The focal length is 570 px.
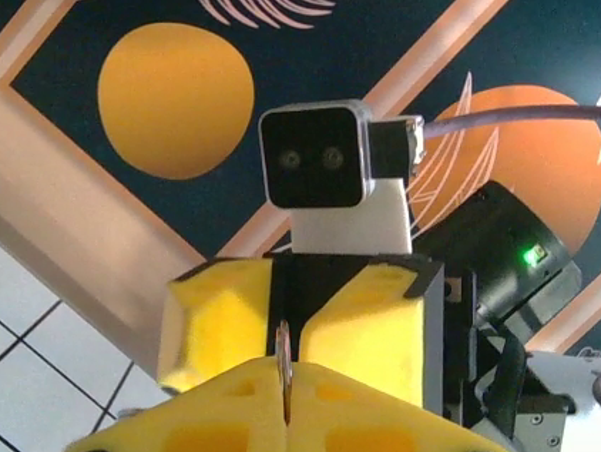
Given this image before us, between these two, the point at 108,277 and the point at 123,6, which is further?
the point at 108,277

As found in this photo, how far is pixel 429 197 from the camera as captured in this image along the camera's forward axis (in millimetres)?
662

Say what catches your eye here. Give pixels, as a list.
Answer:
- thin metal keyring (284, 354)
- purple-grey cable (591, 116)

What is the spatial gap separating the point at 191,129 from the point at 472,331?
483mm

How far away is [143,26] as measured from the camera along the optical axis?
605mm

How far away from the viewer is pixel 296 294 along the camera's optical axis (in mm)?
227

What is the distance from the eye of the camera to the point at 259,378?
0.279 feet

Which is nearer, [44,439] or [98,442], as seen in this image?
[98,442]

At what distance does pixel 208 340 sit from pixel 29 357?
39.8 centimetres

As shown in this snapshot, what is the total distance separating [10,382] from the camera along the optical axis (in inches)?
17.74

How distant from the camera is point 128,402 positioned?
55.0 centimetres

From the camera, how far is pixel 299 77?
62.3cm

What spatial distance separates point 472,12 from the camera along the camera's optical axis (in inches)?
23.99

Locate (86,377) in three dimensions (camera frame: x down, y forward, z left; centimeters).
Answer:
(14.1, 52.8, 20.1)

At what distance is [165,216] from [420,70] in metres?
0.337

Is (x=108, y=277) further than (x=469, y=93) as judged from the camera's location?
Yes

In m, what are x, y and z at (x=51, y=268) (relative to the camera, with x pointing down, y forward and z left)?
(0.051, 0.661, 0.296)

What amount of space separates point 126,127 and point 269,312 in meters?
0.488
